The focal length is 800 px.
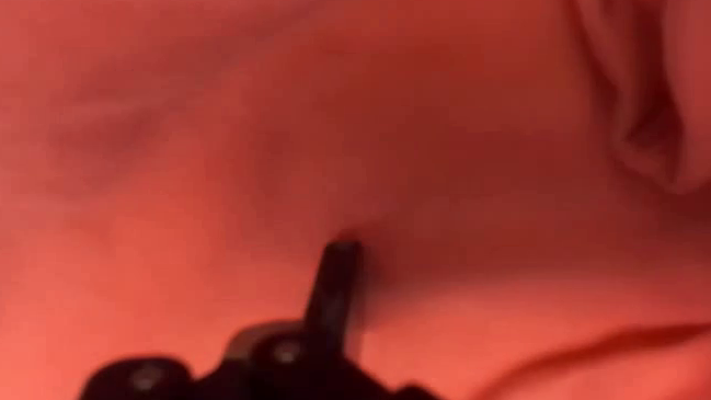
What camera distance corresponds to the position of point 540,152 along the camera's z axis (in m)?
0.146

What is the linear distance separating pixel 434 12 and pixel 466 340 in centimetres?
6.2

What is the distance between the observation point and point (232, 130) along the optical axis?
0.152 metres

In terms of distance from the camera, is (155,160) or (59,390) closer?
(155,160)

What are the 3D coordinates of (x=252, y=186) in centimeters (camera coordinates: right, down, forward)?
(-1.9, -0.3, 15.6)

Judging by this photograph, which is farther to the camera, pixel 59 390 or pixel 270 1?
pixel 59 390

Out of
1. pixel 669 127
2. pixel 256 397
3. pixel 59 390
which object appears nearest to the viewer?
pixel 256 397

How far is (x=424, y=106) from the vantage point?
0.147 metres

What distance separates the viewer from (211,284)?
0.165 metres

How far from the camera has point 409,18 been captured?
14.2cm

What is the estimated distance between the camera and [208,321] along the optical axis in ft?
0.551

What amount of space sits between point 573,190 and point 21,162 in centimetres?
10.6

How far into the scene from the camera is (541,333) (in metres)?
0.150

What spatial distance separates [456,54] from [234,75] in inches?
1.61

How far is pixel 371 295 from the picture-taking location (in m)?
0.157

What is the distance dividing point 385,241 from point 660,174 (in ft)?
0.172

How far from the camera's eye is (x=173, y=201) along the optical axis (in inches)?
6.23

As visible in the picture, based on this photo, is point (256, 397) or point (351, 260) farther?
point (351, 260)

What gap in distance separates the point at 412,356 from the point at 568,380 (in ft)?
0.098

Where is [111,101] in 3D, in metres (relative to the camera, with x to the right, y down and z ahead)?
(-0.046, -0.019, 0.156)

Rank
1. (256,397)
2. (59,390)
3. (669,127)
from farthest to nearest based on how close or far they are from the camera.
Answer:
(59,390), (669,127), (256,397)

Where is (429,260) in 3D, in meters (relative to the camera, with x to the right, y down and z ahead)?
(0.014, 0.011, 0.152)

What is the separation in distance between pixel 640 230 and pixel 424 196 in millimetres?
40
